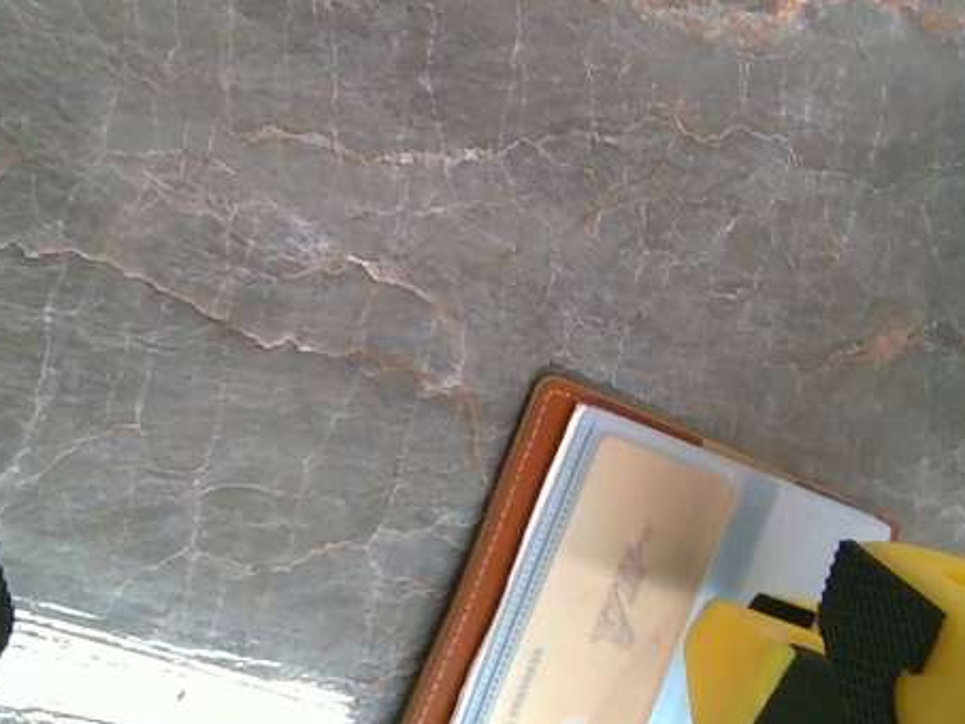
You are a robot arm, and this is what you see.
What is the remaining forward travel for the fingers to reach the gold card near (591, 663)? About 8.1 cm.
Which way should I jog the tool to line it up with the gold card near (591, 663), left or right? Right, I think.
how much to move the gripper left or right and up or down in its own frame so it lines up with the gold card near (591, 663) You'd move 4.6 cm right and 11.3 cm down.
